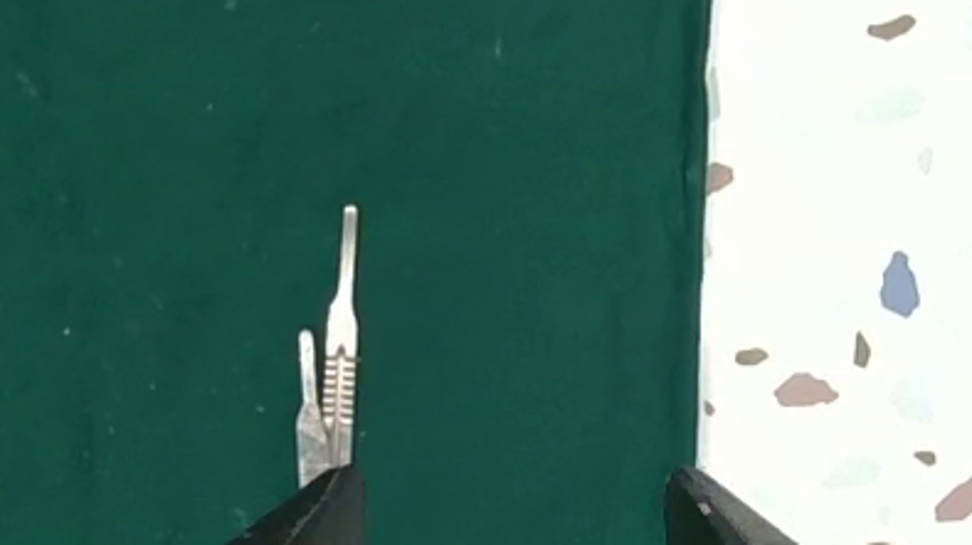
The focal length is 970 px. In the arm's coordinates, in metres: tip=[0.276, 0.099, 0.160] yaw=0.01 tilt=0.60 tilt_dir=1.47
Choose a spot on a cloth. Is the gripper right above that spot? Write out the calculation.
Cloth: pixel (72, 40)
Spot straight below the gripper: (481, 300)
Gap right in the image: about -0.109 m
Gap up in the image: about 0.074 m
Image right, in the arm's axes = (cos(yaw), sin(yaw)) = (cos(0.01), sin(0.01)) = (1.000, 0.010)
Image up, in the arm's axes = (-sin(yaw), cos(yaw)) = (-0.010, 1.000)
Move = gap right * image right + gap up * image up = -0.109 * (1.000, 0.010) + 0.074 * (-0.010, 1.000) = (-0.110, 0.073) m
New position = tip + move = (0.276, 0.099) + (-0.110, 0.073) = (0.166, 0.172) m
Distance to move = sqrt((-0.110)^2 + 0.073^2) = 0.132 m
Lined up (within 0.02 m)? 0.132 >= 0.02, so no
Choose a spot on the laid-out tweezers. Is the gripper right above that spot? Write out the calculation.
Laid-out tweezers: pixel (324, 422)
Spot straight below the gripper: (481, 300)
Gap right in the image: about -0.049 m
Gap up in the image: about -0.038 m
Image right, in the arm's axes = (cos(yaw), sin(yaw)) = (cos(0.01), sin(0.01)) = (1.000, 0.010)
Image up, in the arm's axes = (-sin(yaw), cos(yaw)) = (-0.010, 1.000)
Move = gap right * image right + gap up * image up = -0.049 * (1.000, 0.010) + (-0.038) * (-0.010, 1.000) = (-0.049, -0.038) m
New position = tip + move = (0.276, 0.099) + (-0.049, -0.038) = (0.227, 0.061) m
Distance to move = sqrt((-0.049)^2 + (-0.038)^2) = 0.062 m
Lined up (within 0.02 m)? 0.062 >= 0.02, so no
